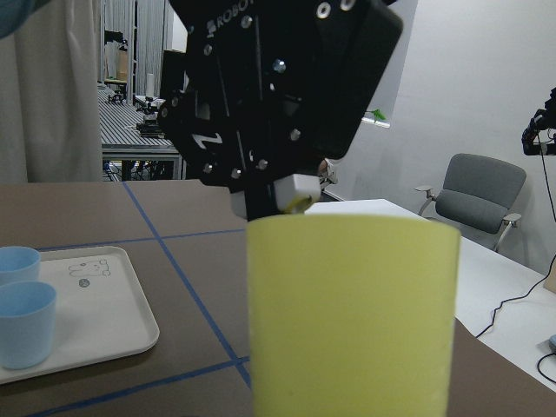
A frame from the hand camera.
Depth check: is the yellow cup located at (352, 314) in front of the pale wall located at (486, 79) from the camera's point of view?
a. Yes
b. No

a

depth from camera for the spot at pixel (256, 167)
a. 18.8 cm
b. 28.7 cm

a

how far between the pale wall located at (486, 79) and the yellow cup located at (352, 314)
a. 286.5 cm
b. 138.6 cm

a

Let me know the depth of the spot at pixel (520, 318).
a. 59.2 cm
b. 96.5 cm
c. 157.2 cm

b

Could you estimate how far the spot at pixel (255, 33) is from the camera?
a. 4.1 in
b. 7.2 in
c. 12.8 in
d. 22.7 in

b

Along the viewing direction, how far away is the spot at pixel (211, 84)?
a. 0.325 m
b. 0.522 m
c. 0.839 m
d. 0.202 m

d

